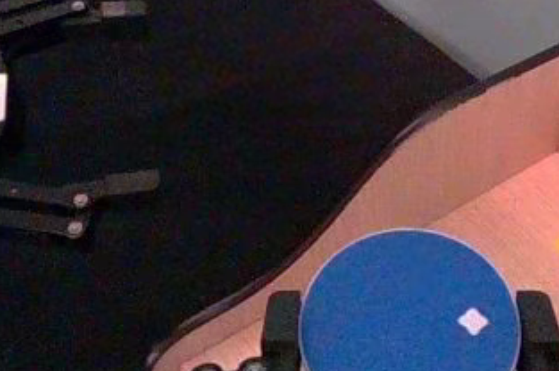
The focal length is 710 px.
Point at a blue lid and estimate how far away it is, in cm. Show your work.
Position in the image: (409, 332)
Opposite edges: (300, 332), (518, 332)
Size in pixels = 518 − 300 = 218 px
Actual size ≈ 4.7 cm
Depth = focal length × actual size / size in pixels = 710 × 4.7 / 218 = 15.3 cm
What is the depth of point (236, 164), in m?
0.417
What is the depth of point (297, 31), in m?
0.521
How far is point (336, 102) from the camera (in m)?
0.460
